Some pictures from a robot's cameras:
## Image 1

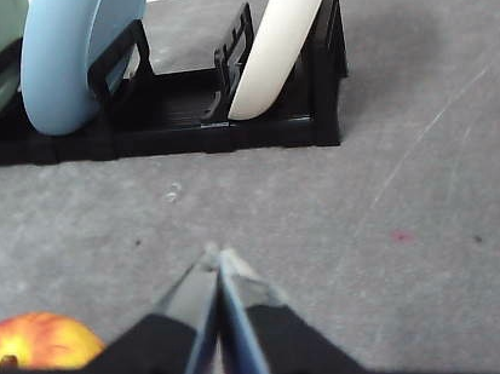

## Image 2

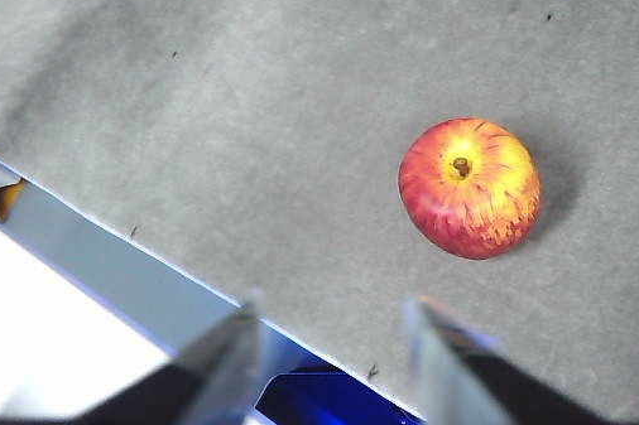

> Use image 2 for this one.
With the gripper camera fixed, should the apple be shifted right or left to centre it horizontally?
left
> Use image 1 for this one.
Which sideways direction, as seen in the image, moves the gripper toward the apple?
left
